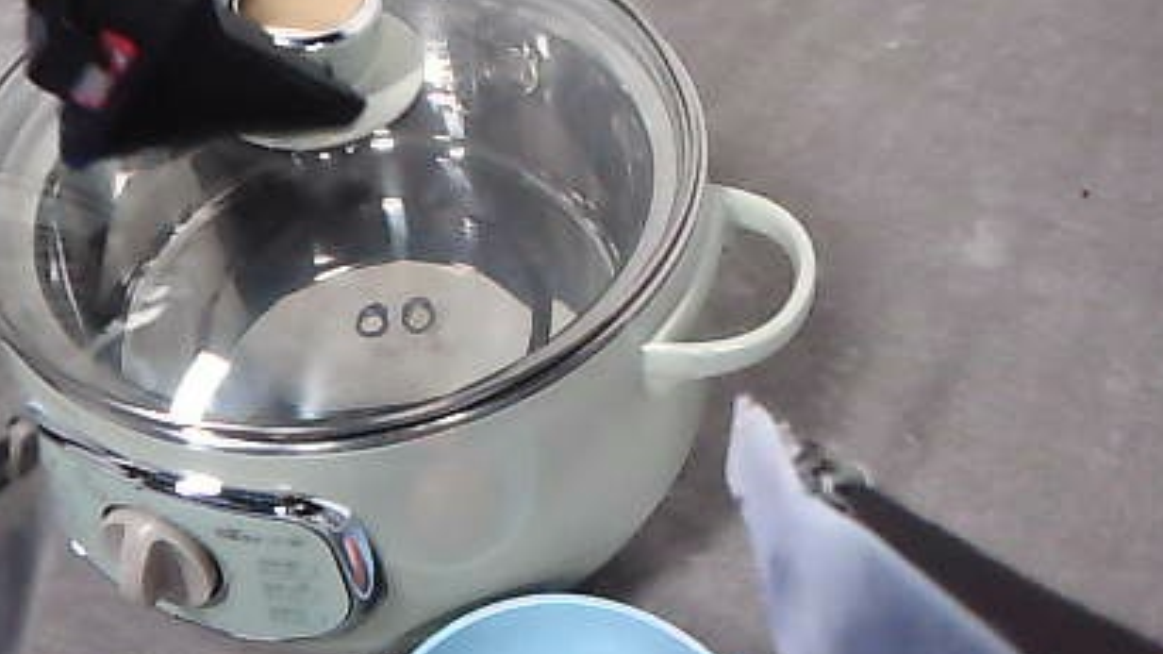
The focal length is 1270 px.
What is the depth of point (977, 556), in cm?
10.3
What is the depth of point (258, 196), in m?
0.503
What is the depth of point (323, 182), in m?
0.505
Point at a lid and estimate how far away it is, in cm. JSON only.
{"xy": [241, 293], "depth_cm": 50.8}
